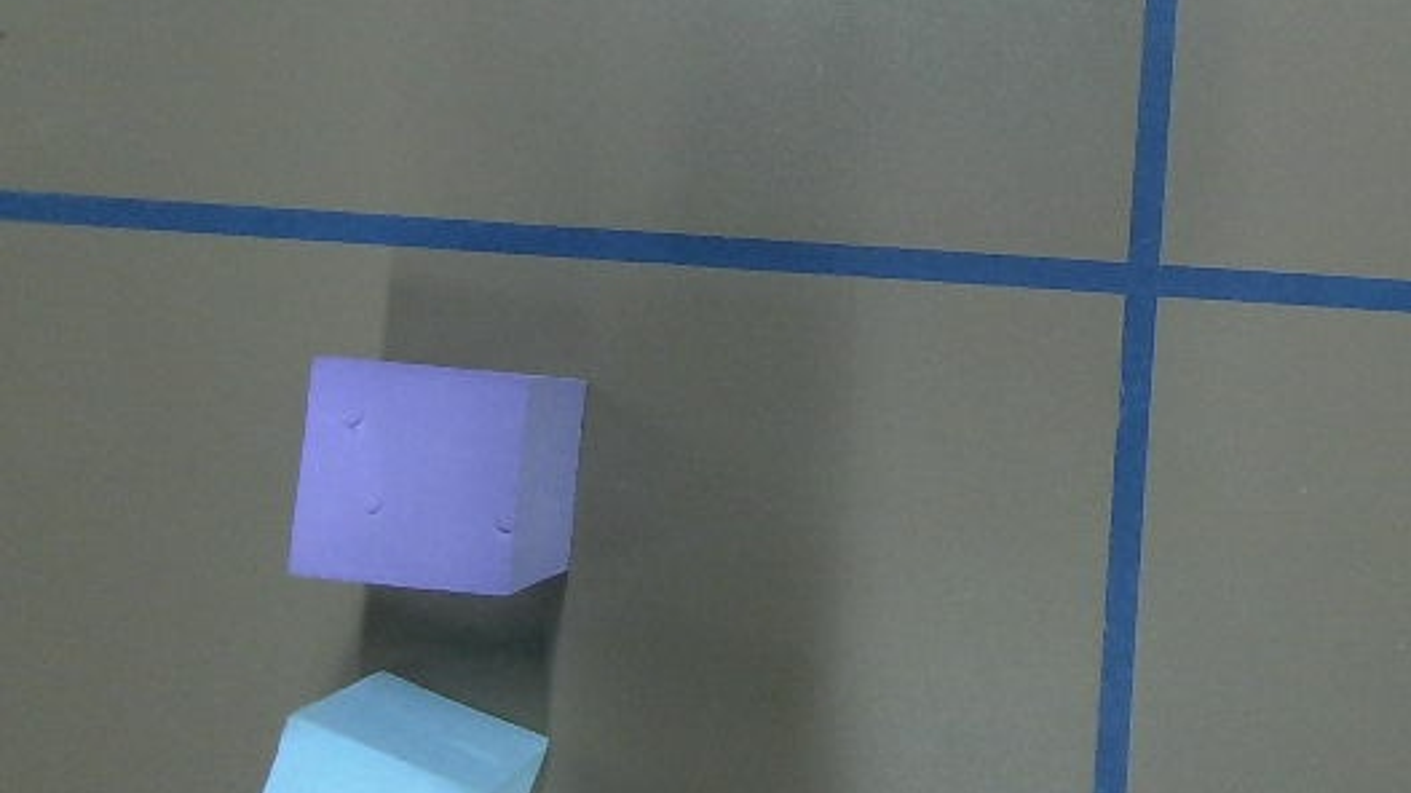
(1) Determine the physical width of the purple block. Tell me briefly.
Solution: Width-wise, the purple block comes in at 7.8 cm.
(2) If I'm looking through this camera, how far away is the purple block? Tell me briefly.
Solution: In camera coordinates, the purple block has a depth of 33.5 cm.
